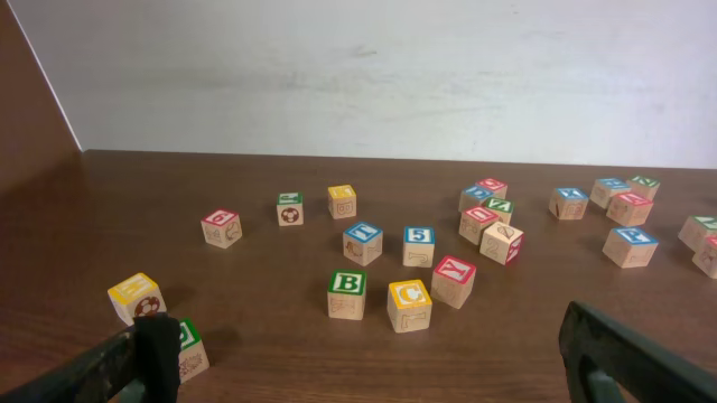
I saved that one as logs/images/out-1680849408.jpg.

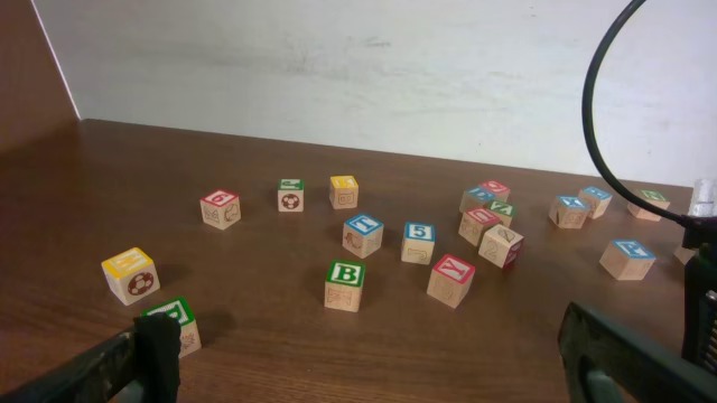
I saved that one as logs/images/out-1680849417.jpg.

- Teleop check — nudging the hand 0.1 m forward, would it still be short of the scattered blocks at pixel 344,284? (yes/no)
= Yes
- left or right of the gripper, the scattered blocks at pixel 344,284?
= left
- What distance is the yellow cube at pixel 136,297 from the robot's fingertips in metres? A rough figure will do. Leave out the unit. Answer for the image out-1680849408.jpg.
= 0.28
